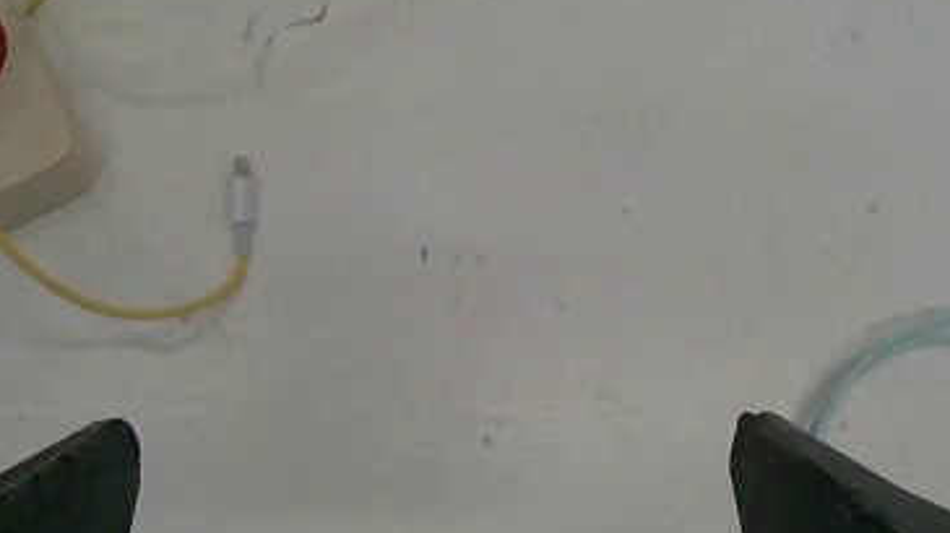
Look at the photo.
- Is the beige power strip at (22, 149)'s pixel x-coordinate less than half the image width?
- Yes.
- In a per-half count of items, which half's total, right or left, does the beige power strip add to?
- Left.
